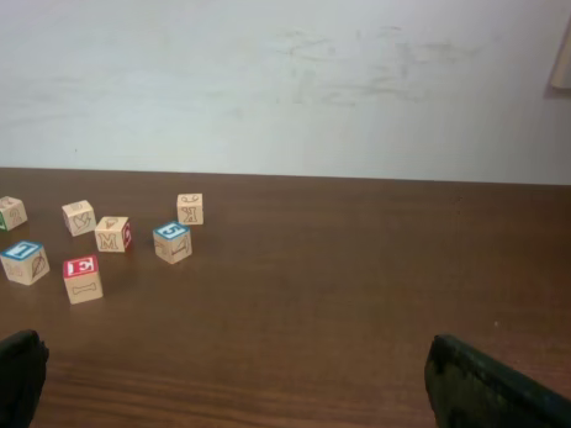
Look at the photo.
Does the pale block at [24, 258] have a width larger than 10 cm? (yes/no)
No
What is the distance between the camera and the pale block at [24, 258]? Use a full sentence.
The distance from the camera to the pale block at [24, 258] is 39.1 cm.
